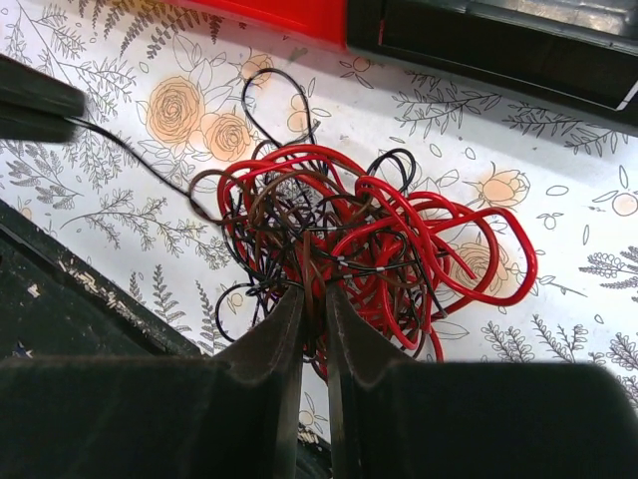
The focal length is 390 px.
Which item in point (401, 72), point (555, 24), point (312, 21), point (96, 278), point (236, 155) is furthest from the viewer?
point (96, 278)

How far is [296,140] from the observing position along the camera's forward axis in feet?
0.669

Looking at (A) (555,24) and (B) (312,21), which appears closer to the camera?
(A) (555,24)

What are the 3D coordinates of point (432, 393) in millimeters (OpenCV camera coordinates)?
(11, 14, 37)

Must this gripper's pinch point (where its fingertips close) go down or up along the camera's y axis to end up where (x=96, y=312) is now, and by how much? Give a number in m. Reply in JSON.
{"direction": "down", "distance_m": 0.027}

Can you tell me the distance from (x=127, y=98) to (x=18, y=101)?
183 mm

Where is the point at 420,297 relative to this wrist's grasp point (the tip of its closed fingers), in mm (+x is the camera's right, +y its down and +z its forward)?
(44, 4, 16)

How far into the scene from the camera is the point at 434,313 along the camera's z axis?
0.178m

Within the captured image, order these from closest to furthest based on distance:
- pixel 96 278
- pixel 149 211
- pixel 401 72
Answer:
pixel 401 72
pixel 149 211
pixel 96 278

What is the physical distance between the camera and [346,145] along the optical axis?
0.196m

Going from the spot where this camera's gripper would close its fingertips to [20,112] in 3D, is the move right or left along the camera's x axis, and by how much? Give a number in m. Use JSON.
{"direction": "left", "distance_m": 0.059}

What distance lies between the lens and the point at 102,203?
247 millimetres

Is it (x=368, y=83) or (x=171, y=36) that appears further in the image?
(x=171, y=36)

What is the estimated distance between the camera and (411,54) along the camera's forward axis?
0.154 m

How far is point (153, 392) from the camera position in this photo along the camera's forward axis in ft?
0.111

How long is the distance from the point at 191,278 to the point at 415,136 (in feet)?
0.476

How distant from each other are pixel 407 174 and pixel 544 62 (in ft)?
0.230

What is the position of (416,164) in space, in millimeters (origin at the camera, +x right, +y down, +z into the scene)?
(46, -38, 185)

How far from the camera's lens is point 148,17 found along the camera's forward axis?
233 millimetres

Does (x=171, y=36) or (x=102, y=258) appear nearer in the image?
(x=171, y=36)

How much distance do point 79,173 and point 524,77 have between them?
25.8 centimetres

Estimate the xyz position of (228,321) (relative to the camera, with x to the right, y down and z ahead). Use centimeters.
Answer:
(-5.1, 4.4, 22.0)

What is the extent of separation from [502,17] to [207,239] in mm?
172

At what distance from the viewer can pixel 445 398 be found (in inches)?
1.37

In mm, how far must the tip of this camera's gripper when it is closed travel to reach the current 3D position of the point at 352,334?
56

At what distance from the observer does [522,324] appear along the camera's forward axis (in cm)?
17.3
